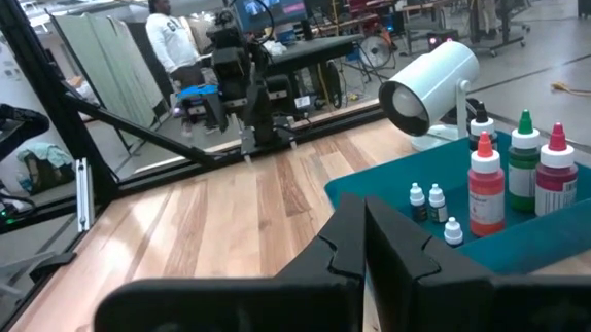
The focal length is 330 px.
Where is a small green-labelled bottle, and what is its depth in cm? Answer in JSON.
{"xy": [525, 146], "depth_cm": 36.5}
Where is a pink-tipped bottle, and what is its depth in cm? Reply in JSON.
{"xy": [557, 169], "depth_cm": 32.0}
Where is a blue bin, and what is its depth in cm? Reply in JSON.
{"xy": [539, 240], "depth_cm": 30.3}
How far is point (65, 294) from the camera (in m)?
0.452
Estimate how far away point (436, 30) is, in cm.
403.6
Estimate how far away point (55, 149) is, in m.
3.436
